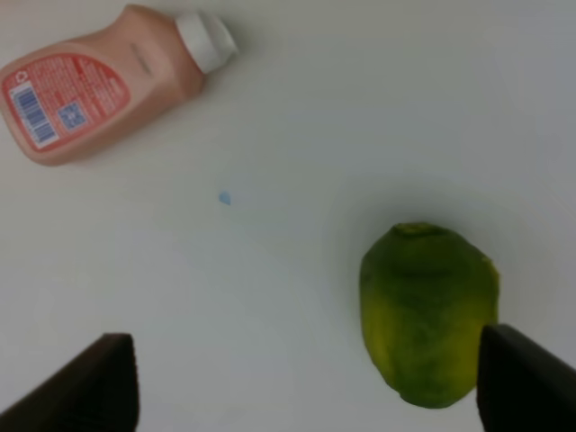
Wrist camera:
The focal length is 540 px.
Q: What left-right shift would put the TCP in line with the green fruit near (x=428, y=311) (cm)?
A: right by 5.5 centimeters
Q: How far in front of the tool tip does the green fruit near (x=428, y=311) sit along the approach axis, ignoring sideways offset (cm)?
A: around 9.6 centimeters
